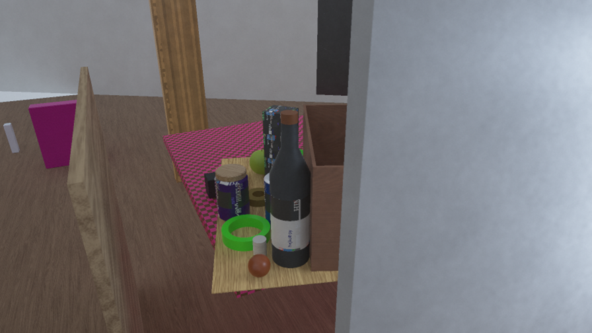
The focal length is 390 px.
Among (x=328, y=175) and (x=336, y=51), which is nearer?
(x=328, y=175)

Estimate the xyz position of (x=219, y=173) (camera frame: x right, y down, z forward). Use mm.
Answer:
(-170, 15, 867)

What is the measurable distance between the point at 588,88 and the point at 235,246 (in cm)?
65.1

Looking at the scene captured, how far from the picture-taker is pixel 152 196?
237.7 centimetres

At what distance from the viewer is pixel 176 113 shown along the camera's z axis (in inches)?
93.18

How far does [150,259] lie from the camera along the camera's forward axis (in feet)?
6.00

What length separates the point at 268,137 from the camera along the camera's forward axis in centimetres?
100.6

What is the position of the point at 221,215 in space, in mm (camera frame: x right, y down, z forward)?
(-173, 112, 903)

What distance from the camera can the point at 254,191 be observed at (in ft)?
3.29

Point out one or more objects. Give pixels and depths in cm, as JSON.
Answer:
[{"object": "cylinder", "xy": [259, 245], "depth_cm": 77.4}, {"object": "jar", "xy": [232, 191], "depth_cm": 86.6}, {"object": "ball", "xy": [259, 265], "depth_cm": 71.3}]

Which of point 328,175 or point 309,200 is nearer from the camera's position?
point 328,175

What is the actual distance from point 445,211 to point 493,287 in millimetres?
132

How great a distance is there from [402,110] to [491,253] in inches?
7.34

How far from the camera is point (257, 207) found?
0.97m

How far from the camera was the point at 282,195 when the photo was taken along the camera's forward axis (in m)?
0.69

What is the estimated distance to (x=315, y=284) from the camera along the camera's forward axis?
167.6cm

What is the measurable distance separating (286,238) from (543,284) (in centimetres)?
42.3

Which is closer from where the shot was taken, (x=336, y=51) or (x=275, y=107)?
(x=275, y=107)
